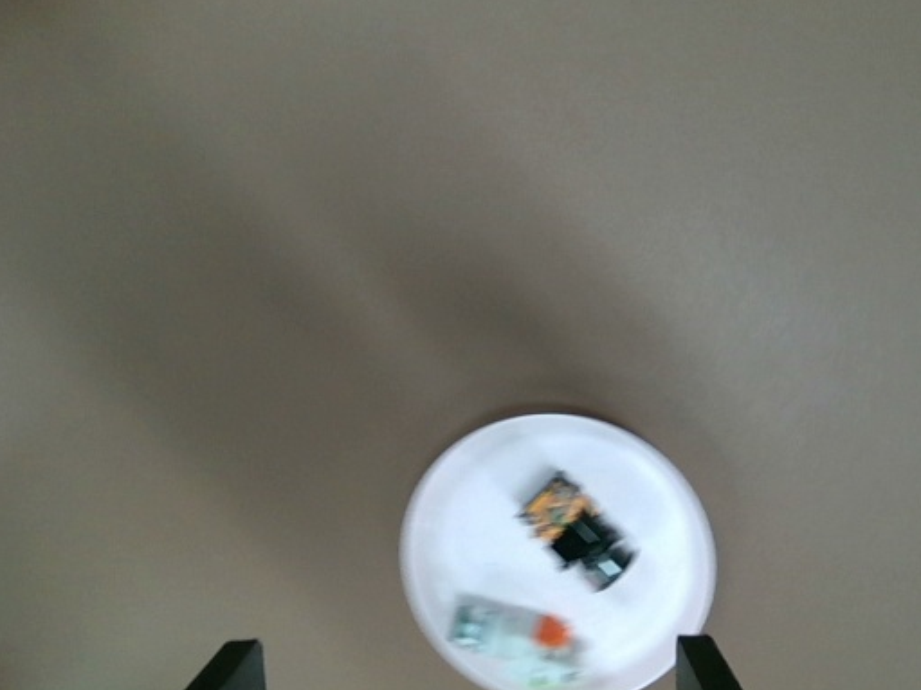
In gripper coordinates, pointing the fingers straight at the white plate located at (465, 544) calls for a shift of 1.8 centimeters to the left and 6.6 centimeters down.
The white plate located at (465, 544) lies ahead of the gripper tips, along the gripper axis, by 27.0 centimeters.
